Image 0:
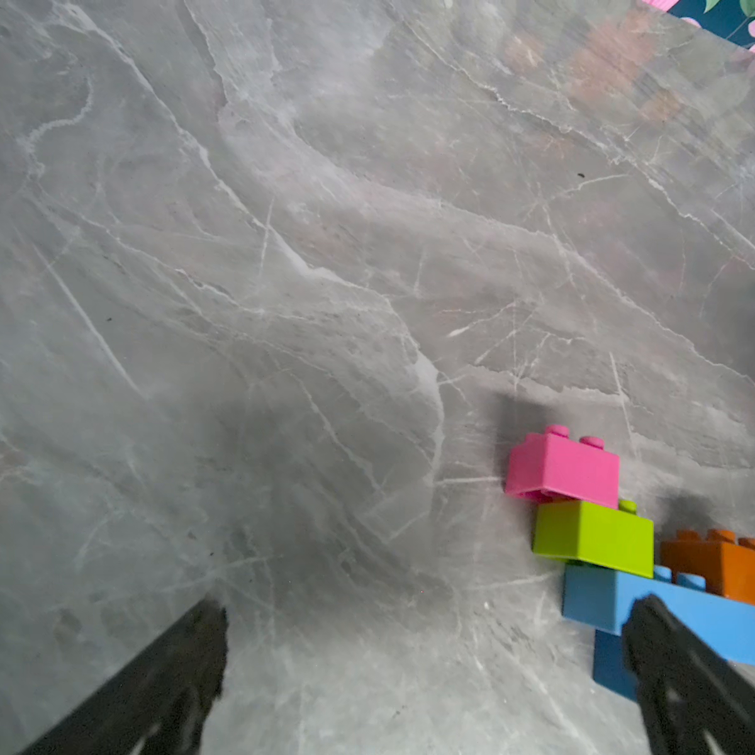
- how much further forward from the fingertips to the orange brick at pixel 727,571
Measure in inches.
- 1.9 inches
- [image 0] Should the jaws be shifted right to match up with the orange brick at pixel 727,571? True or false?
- True
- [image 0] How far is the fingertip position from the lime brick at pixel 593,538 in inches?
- 3.1 inches
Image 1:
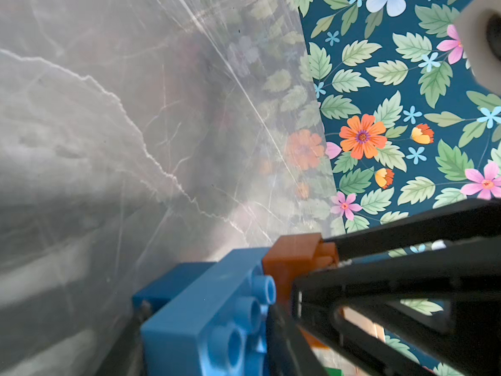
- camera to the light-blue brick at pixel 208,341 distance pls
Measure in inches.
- 2.6 inches
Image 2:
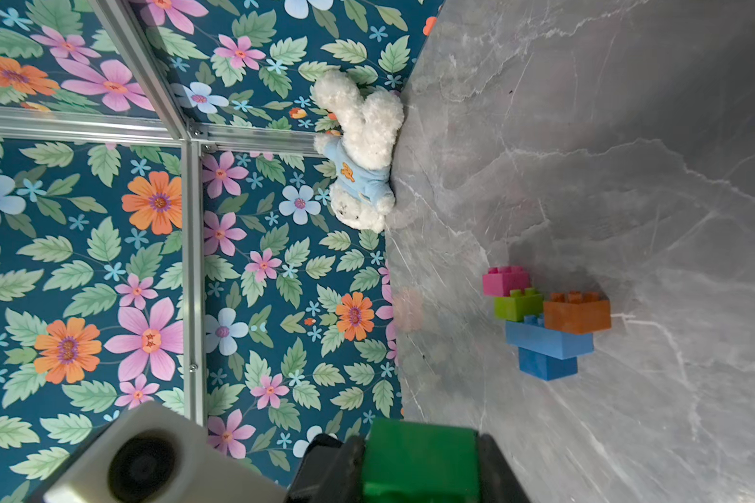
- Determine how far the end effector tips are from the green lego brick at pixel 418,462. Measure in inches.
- 0.5 inches
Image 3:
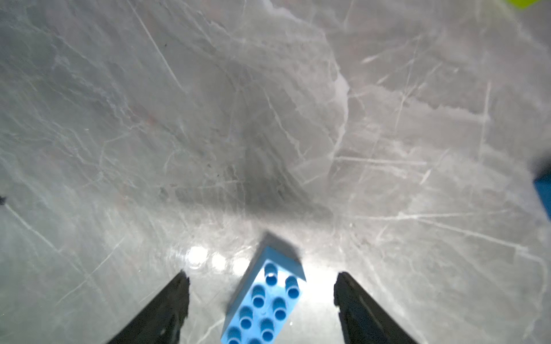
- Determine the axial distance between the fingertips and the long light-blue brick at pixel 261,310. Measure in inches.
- 0.5 inches
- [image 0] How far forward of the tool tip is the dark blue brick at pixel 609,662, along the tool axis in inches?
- 1.4 inches
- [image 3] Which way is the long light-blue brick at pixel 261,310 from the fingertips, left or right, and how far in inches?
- Left by 0.1 inches
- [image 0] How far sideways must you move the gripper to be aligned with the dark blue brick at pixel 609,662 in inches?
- Right by 2.6 inches
